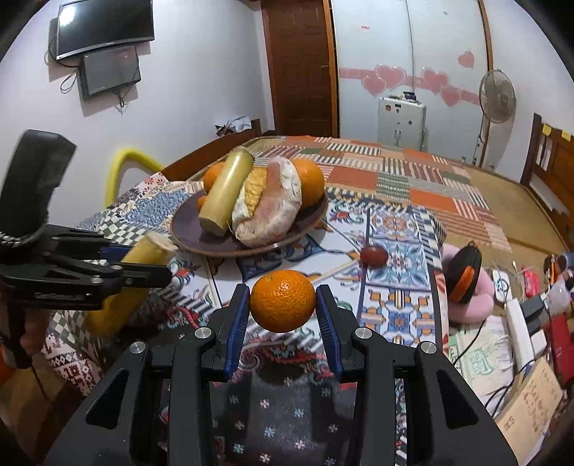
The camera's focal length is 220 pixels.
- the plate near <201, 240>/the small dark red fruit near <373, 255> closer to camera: small dark red fruit
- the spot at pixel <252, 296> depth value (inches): 4.5
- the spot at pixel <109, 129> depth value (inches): 35.7
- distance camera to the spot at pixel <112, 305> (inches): 5.2
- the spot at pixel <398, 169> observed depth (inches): 32.3
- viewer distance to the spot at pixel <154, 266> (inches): 5.8
